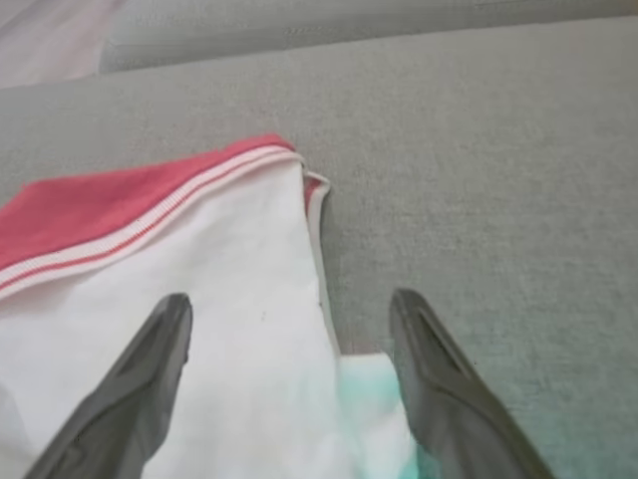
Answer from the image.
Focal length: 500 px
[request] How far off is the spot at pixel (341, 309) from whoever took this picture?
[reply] Approx. 15.2 cm
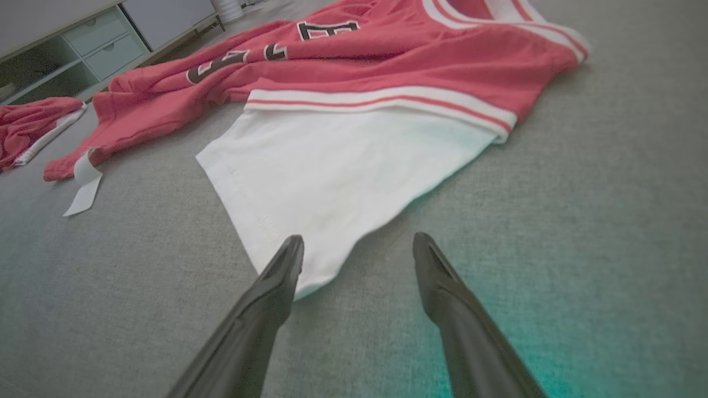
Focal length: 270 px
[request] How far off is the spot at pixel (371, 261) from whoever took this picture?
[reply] Approx. 11.1 cm
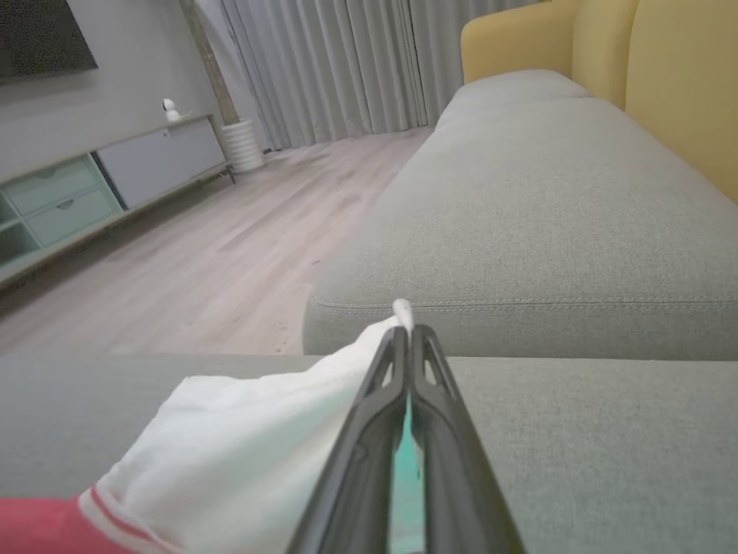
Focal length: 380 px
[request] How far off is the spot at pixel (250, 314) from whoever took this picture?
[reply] Approx. 118.7 cm
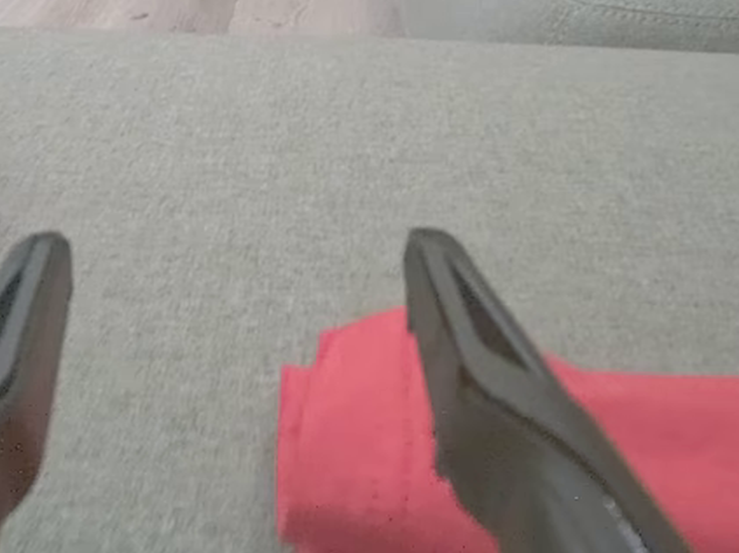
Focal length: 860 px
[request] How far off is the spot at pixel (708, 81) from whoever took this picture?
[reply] Approx. 37.0 cm
